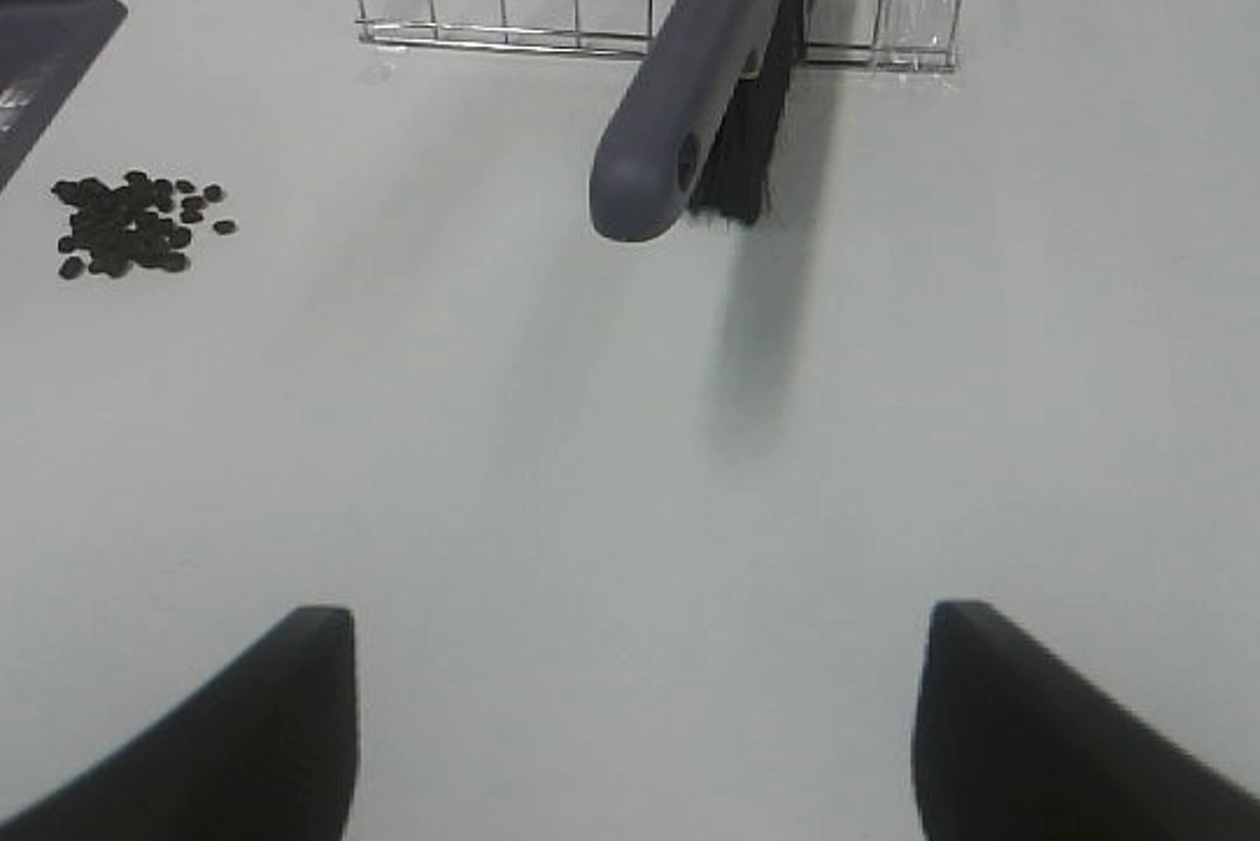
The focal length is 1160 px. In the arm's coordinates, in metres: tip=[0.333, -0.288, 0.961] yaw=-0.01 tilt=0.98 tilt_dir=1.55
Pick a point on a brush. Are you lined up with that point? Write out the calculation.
Brush: at (704, 52)
Where the gripper would land if it went straight down: below the picture
Offset right in the picture ≈ 0.030 m
Offset up in the picture ≈ 0.248 m
Picture right, in the arm's axes = (cos(yaw), sin(yaw)) = (cos(-0.01), sin(-0.01)) = (1.000, -0.010)
Picture up, in the arm's axes = (-sin(yaw), cos(yaw)) = (0.010, 1.000)
Move = offset right * picture right + offset up * picture up = 0.030 * (1.000, -0.010) + 0.248 * (0.010, 1.000) = (0.032, 0.248) m
Target = tip + move = (0.333, -0.288) + (0.032, 0.248) = (0.365, -0.040) m
Distance to move = sqrt(0.032^2 + 0.248^2) = 0.250 m
Lined up (within 0.02 m)? 0.250 >= 0.02, so no
